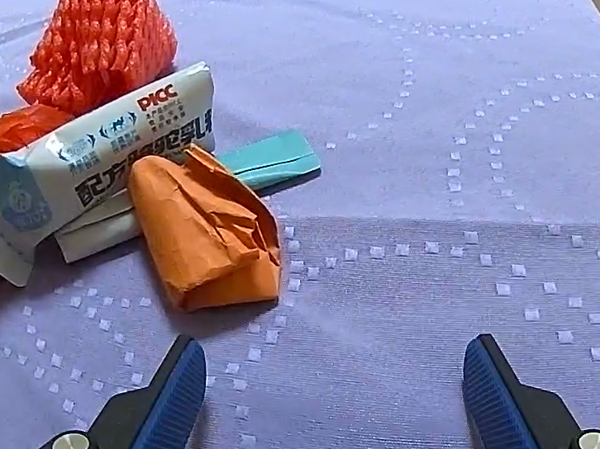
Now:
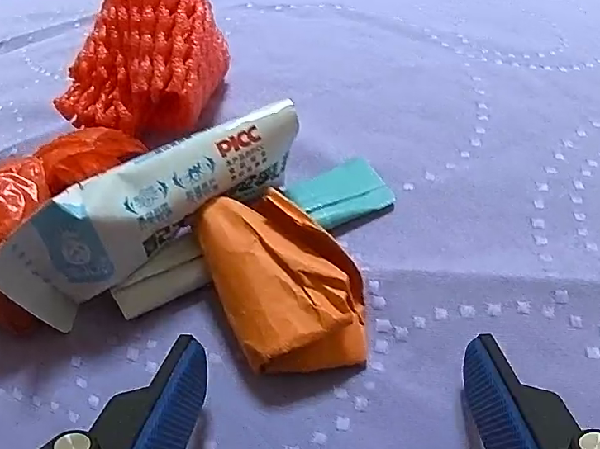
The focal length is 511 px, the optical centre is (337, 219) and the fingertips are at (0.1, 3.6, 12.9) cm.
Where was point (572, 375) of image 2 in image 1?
[480, 312]
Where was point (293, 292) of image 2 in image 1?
[206, 232]
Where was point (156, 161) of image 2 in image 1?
[87, 119]
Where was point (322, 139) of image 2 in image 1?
[256, 112]
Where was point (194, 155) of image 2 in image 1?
[119, 111]
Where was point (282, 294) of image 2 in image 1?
[196, 234]
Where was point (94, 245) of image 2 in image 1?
[34, 192]
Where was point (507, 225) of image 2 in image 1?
[423, 176]
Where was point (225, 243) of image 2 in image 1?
[150, 193]
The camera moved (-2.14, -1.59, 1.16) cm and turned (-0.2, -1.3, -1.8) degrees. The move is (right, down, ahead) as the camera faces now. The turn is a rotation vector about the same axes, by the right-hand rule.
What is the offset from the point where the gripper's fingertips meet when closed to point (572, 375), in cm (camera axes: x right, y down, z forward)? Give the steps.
In image 1: (480, 312)
Lens distortion: too large to triangulate
Depth: about 12.0 cm
Right of the camera: about 6.2 cm
Down from the camera: about 4.1 cm
From the fingertips = (right, down, depth) - fingertips = (6.2, 4.1, 12.0) - (0.1, 3.6, 12.9) = (6.1, 0.5, -0.9) cm
Between the fingers? no
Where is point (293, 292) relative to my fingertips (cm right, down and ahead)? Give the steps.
In image 1: (206, 232)
Lens distortion: small
With the camera's turn undone = (206, 232) rotated by (0.2, 1.3, 1.8) degrees = (218, 226)
Parallax in x = 218 - 293 = -75 px
Pixels from centre = 218 - 337 = -119 px
Depth = (focal length * move right - pixels from centre * move ahead) / parallax = (511 * (-2.14) - (-119) * 1.16) / (-75) = (-1093.54 - (-138.04)) / (-75) = -955.5 / (-75) = 12.7 cm
Right of the camera = (x - centre x) * depth / focal length = (293 - 337) * 12.7 / 511 = -1.1 cm
Down from the camera = (y - centre y) * depth / focal length = (292 - 219) * 12.7 / 511 = 1.8 cm
From the fingertips = (right, down, depth) - fingertips = (-1.1, 1.8, 12.7) - (0.1, 3.6, 12.9) = (-1.2, -1.8, -0.2) cm
Between the fingers? maybe
